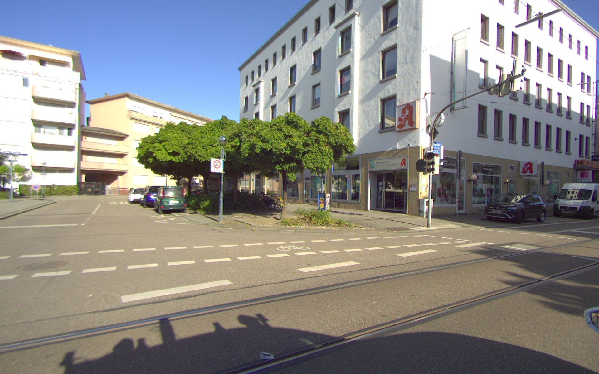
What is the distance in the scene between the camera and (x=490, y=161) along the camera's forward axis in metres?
22.2

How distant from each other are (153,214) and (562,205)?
89.0 feet

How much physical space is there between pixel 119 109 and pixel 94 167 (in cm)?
1034

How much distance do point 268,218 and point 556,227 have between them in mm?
12576

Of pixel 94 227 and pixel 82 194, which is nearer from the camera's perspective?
pixel 94 227

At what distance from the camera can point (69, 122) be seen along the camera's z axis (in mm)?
40629

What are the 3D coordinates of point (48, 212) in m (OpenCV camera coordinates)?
(-14.12, 1.24, 17.10)

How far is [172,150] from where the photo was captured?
23.2m

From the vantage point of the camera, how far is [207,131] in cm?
1805

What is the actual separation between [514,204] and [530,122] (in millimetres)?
12889

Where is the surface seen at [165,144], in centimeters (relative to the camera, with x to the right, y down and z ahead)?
(-988, -316, 2232)

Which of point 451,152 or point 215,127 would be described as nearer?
point 215,127

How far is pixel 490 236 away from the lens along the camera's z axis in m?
10.6

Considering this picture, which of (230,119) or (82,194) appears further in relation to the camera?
(82,194)

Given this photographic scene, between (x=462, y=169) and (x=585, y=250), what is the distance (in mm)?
12883

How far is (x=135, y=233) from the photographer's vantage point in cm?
987

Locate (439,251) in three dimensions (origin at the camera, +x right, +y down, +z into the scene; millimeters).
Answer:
(3441, 1485, 7698)

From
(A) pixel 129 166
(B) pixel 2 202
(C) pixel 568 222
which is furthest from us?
(A) pixel 129 166

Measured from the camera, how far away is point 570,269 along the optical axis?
623cm

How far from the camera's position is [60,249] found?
712 centimetres

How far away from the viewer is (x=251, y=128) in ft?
40.4

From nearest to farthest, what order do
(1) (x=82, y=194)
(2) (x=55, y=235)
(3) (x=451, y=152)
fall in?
(2) (x=55, y=235)
(3) (x=451, y=152)
(1) (x=82, y=194)

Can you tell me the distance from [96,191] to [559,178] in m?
55.5
